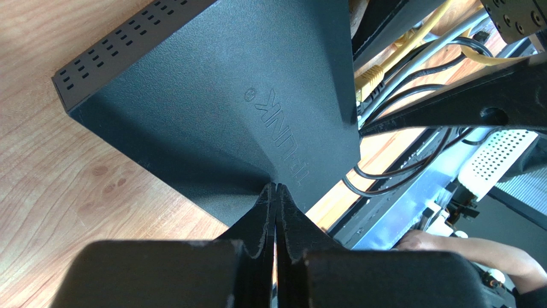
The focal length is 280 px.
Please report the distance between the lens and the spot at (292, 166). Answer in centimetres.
15.4 cm
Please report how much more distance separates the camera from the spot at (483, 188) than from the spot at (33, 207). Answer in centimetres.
67.7 cm
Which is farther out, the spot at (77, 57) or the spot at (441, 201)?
the spot at (441, 201)
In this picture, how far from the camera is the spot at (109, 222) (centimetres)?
12.8 cm
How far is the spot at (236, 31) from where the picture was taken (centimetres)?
8.7 cm
